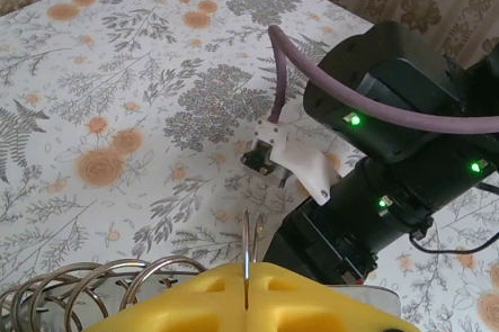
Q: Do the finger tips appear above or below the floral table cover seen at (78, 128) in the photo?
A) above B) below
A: B
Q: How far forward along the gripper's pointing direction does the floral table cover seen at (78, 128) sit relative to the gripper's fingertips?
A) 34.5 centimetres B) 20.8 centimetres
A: A
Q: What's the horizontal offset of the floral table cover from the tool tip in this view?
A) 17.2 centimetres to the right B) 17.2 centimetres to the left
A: B
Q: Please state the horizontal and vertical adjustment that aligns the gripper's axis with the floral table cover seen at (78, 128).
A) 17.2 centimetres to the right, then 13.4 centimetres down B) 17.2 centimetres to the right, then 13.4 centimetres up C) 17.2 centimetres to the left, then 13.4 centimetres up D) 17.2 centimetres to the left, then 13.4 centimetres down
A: D
